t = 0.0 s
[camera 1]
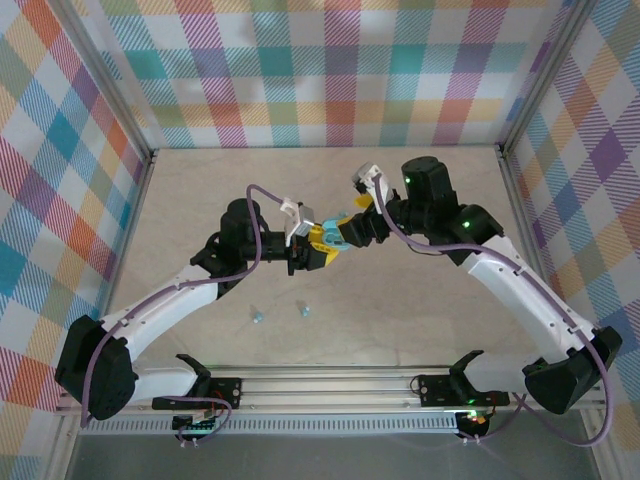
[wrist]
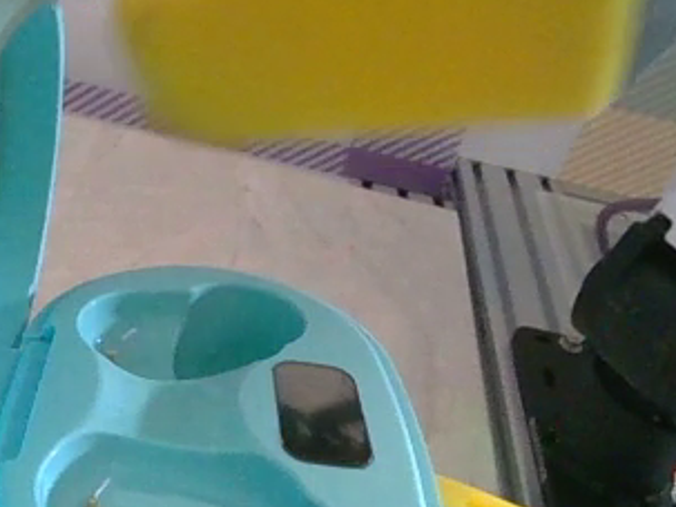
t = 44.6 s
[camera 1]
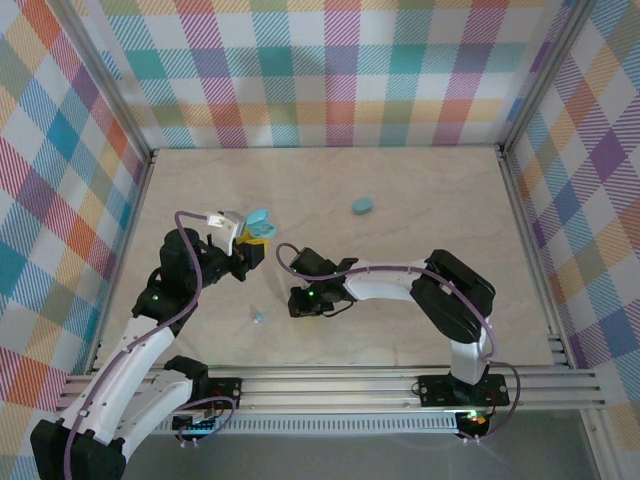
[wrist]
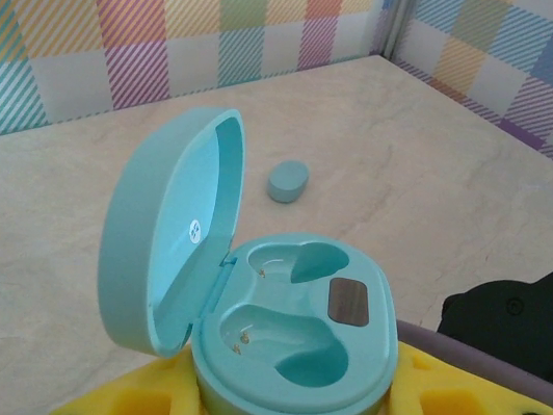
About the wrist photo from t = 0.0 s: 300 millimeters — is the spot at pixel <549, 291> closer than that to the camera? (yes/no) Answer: no
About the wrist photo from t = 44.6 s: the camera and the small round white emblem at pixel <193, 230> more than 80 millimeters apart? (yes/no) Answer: yes
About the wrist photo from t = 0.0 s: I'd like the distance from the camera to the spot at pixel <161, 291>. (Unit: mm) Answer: 96
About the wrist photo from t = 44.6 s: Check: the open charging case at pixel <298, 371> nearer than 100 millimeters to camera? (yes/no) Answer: yes
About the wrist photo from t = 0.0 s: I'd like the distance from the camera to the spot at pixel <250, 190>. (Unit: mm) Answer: 634
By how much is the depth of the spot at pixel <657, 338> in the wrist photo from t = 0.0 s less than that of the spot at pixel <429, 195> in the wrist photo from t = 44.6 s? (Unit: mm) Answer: 117
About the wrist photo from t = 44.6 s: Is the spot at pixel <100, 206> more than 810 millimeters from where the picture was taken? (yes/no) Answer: no
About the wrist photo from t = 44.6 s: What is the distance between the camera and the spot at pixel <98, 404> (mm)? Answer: 66
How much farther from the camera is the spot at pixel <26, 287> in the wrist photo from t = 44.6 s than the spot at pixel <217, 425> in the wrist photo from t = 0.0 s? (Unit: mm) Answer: 286
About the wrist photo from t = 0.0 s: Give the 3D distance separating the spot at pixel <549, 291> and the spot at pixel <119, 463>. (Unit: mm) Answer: 587
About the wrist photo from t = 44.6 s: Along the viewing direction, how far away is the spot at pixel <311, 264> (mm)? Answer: 107
